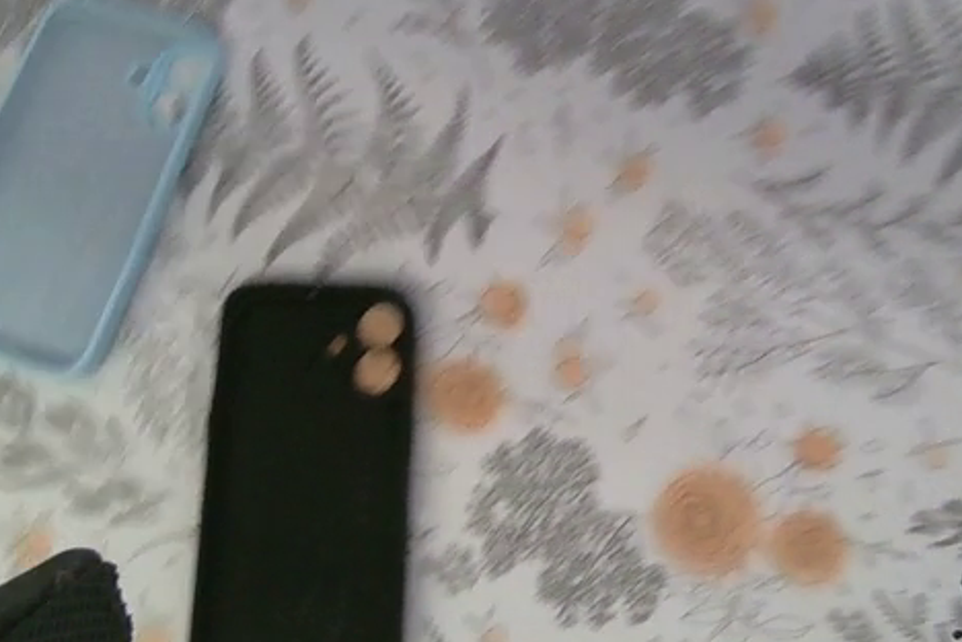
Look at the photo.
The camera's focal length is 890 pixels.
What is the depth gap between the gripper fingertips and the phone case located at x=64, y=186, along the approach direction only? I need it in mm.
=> 259 mm
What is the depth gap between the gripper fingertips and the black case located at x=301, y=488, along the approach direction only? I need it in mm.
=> 192 mm
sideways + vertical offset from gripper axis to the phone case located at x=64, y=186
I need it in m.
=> left by 0.198 m and down by 0.046 m
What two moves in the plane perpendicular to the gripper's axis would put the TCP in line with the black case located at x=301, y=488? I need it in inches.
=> left by 3.7 in and down by 5.6 in
